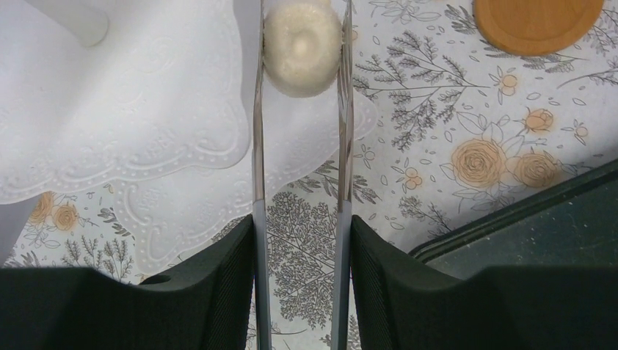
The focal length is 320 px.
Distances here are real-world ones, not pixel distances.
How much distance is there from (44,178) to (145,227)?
0.128 meters

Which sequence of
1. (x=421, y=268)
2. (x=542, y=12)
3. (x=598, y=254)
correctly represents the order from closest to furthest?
(x=421, y=268), (x=598, y=254), (x=542, y=12)

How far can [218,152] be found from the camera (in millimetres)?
144

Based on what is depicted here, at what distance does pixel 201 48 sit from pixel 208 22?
1.3 cm

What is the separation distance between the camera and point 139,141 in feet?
0.530

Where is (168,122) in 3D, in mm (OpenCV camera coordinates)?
(-70, -26, 158)

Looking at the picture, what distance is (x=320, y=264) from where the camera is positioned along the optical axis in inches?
10.39

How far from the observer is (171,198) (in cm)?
29.5

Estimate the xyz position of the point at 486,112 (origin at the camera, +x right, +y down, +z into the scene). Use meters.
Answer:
(0.143, -0.050, 0.252)

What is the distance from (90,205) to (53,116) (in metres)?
0.174

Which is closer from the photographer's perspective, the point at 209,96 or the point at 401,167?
the point at 209,96

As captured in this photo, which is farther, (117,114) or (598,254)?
(598,254)

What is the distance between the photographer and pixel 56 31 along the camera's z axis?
0.189 meters

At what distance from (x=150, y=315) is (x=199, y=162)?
0.341ft

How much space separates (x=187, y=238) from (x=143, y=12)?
0.179 m

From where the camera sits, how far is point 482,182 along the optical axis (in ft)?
0.805

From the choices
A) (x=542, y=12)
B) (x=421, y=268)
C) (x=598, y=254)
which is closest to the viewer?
(x=421, y=268)

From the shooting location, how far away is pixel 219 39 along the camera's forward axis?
0.497 feet

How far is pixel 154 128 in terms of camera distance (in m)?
0.160

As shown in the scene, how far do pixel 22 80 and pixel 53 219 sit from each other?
203 mm

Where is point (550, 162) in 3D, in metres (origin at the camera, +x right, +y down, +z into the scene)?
(0.183, -0.009, 0.237)

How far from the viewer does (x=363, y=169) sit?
268mm

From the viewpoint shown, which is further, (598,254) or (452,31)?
(452,31)
